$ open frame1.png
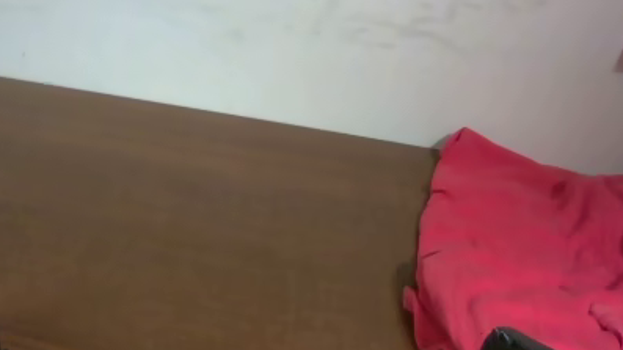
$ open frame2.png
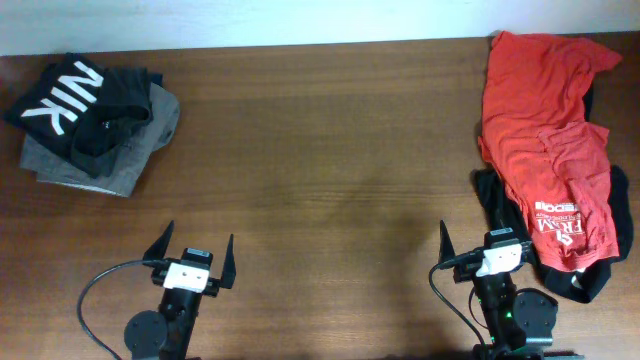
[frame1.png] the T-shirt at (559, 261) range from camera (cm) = 44.7
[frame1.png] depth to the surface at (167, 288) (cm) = 34.6
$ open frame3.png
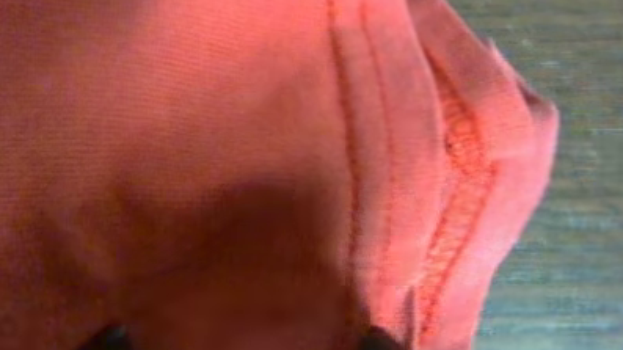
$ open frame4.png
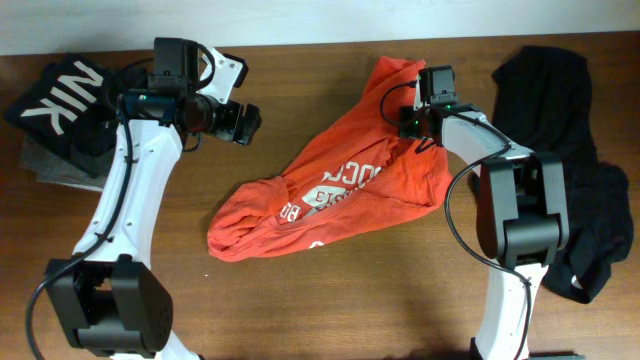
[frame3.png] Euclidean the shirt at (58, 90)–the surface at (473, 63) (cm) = 7.8
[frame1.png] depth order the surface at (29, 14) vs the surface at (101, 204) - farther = surface at (29, 14)
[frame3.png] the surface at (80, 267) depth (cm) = 9.3
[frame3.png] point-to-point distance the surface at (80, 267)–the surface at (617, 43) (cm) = 11.7
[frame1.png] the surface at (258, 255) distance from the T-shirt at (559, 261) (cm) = 24.7
